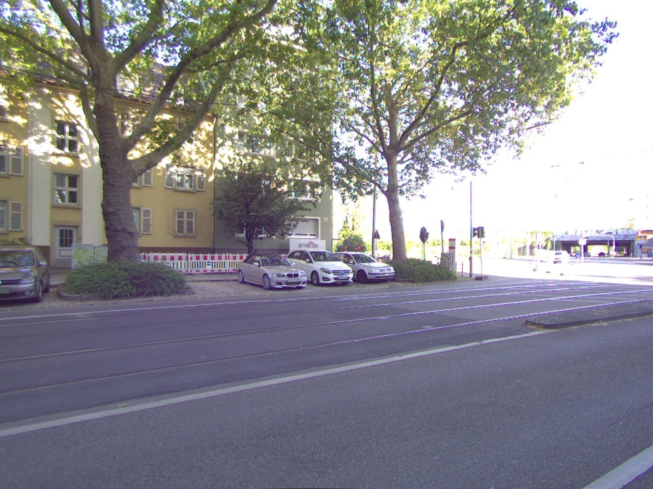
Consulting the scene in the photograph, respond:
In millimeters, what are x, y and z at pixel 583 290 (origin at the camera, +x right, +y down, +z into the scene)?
(9012, 1568, 14394)

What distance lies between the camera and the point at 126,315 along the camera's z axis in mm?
8211

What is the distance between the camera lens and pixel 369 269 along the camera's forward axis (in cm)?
1904

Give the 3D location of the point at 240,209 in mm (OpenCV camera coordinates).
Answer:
(-5228, -2019, 24087)

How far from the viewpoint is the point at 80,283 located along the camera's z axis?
39.8 feet

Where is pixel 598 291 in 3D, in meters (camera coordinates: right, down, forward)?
(9.19, 1.54, 13.91)

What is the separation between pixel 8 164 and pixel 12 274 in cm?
1457

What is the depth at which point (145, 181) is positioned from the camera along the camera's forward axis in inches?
995

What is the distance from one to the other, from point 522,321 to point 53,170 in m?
24.8

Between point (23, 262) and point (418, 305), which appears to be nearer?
point (418, 305)

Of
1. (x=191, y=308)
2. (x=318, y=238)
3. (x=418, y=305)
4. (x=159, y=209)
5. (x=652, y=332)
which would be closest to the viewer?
(x=652, y=332)

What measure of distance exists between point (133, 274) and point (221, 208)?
49.6 ft

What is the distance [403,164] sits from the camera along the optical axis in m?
25.1

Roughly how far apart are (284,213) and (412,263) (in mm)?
9662

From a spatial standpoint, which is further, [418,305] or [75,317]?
[418,305]

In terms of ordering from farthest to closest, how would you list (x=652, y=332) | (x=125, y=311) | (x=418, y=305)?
(x=418, y=305) → (x=125, y=311) → (x=652, y=332)

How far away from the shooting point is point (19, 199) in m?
21.5

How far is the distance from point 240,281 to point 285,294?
521cm

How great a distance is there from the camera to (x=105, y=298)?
12.0 metres

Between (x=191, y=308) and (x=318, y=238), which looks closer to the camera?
(x=191, y=308)

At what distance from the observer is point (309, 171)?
25695 mm

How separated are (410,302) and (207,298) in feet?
18.7

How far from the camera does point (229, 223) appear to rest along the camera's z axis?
2449 centimetres
